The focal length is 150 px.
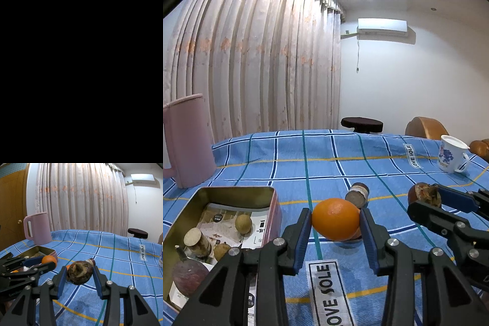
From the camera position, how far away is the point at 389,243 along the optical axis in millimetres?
70

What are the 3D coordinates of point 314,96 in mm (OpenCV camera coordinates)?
(-153, -868, 1894)

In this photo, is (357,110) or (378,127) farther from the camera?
(357,110)

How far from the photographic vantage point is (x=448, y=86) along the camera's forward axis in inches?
65.64

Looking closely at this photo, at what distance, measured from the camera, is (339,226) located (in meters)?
0.106

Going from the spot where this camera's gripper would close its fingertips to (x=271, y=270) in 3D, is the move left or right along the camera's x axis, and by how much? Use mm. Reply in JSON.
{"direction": "left", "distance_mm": 32}

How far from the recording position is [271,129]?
1.358 meters

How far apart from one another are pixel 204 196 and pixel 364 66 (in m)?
2.697

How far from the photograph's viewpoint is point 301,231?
0.087m

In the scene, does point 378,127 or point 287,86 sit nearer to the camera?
point 287,86

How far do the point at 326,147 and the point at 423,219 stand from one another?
0.329 meters

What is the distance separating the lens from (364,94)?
2348mm

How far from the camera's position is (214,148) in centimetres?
39.6

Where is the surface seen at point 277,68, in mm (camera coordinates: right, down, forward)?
(-442, -855, 1147)

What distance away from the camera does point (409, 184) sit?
0.984 ft

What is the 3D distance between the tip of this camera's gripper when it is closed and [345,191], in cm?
15.3

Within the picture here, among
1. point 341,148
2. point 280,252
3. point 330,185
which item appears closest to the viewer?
point 280,252

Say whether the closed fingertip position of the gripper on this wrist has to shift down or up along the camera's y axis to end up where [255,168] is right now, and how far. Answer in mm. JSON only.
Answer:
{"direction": "up", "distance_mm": 32}

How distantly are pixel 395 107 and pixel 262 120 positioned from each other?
2025mm

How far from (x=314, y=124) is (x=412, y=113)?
5.166 ft

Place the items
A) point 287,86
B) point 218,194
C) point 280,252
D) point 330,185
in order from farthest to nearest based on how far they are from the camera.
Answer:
point 287,86, point 330,185, point 218,194, point 280,252

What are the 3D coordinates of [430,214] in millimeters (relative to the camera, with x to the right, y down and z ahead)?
(78, 38, 92)

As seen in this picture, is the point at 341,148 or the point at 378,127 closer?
the point at 341,148

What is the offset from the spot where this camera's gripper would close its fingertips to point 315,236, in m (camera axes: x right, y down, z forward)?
(-0.021, 0.052, 0.055)

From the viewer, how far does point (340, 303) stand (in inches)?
3.96

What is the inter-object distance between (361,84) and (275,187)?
8.288 ft

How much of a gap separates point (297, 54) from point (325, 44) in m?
0.711
